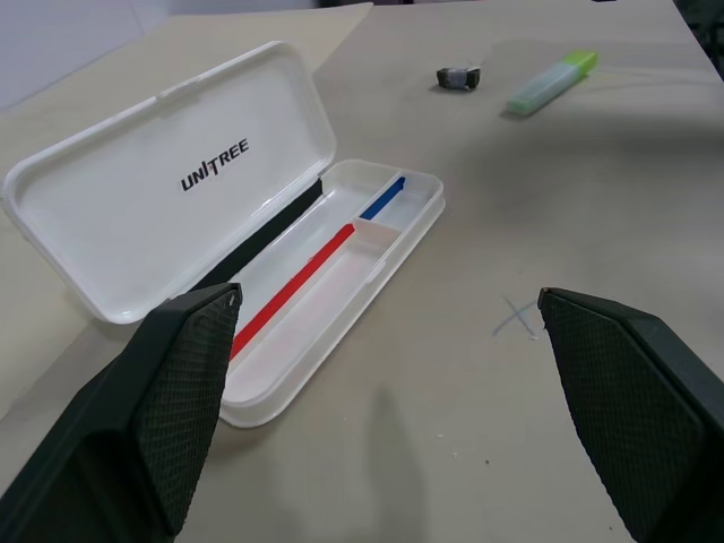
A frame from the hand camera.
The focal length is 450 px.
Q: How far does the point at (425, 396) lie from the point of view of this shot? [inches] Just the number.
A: 7.9
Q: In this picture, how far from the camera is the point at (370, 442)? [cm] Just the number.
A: 19.0
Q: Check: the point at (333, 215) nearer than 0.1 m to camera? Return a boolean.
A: false
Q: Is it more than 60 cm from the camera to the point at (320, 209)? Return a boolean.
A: false
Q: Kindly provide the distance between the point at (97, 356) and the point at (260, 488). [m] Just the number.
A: 0.133
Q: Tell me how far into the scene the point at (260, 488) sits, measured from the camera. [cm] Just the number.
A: 18.2
